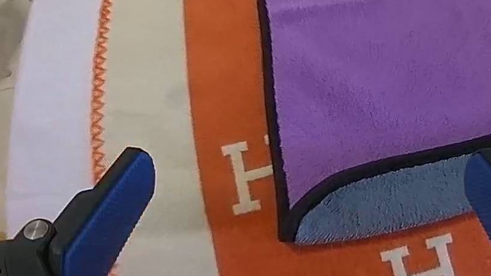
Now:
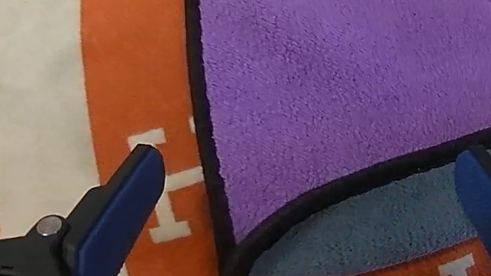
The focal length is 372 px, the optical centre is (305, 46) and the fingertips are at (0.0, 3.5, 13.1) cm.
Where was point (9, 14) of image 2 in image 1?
[126, 61]
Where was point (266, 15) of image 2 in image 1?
[316, 72]
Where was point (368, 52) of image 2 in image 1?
[380, 96]
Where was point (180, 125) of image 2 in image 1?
[258, 139]
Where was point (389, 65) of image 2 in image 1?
[393, 104]
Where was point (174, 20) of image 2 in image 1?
[254, 72]
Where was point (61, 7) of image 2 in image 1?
[170, 58]
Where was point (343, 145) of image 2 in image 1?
[362, 152]
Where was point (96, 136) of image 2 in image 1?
[198, 145]
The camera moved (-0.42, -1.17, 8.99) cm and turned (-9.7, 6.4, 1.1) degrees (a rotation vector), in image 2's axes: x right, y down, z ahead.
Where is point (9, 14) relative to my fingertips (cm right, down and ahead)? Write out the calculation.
Same point in image 1: (126, 61)
Lens distortion: too large to triangulate
Estimated depth ≈ 15.5 cm
Right of the camera ≈ -16.2 cm
Down from the camera ≈ -1.8 cm
Offset = (right, down, depth) - fingertips = (-16.2, -1.8, 15.5) - (0.0, 3.5, 13.1) = (-16.2, -5.3, 2.4) cm
Between the fingers? no
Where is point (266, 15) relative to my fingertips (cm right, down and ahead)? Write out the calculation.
Same point in image 1: (316, 72)
Lens distortion: small
Without the rotation = (316, 72) rotated by (9.7, -6.4, -1.1) degrees = (274, 9)
Disparity in x = 274 - 266 = 8 px, too small to triangulate
Estimated depth ≈ 15.6 cm
Right of the camera = (x - centre x) * depth / focal length = (266 - 305) * 15.6 / 372 = -1.6 cm
Down from the camera = (y - centre y) * depth / focal length = (15 - 46) * 15.6 / 372 = -1.3 cm
Offset = (right, down, depth) - fingertips = (-1.6, -1.3, 15.6) - (0.0, 3.5, 13.1) = (-1.6, -4.8, 2.5) cm
Between the fingers? no
